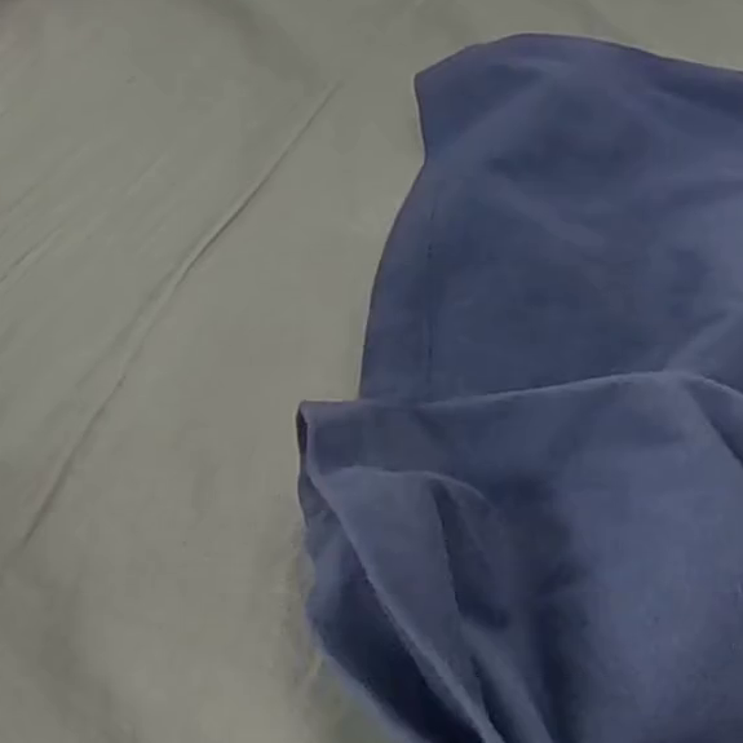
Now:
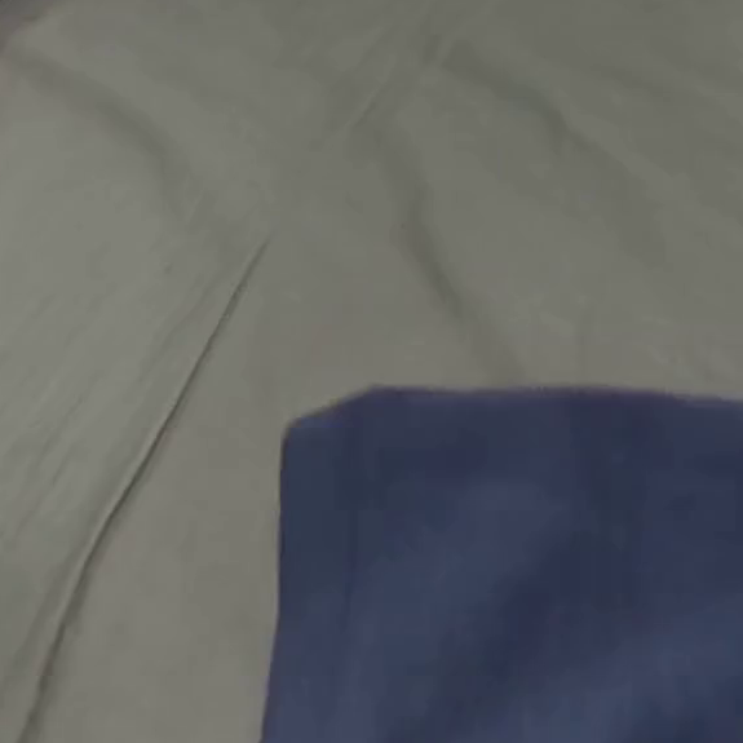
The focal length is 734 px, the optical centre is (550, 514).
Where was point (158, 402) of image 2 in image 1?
[248, 178]
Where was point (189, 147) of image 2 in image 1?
[270, 18]
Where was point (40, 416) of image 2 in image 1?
[139, 191]
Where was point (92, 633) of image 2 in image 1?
[179, 329]
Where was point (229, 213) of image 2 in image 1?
[309, 61]
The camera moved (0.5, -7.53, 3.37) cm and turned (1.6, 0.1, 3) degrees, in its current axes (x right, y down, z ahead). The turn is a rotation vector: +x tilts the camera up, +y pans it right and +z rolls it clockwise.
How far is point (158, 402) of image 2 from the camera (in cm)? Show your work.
Match in image 1: (248, 178)
Lens distortion: too large to triangulate
Depth ≈ 20.5 cm
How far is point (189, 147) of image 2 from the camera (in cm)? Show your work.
Match in image 1: (270, 18)
Lens distortion: too large to triangulate
Depth ≈ 28.2 cm
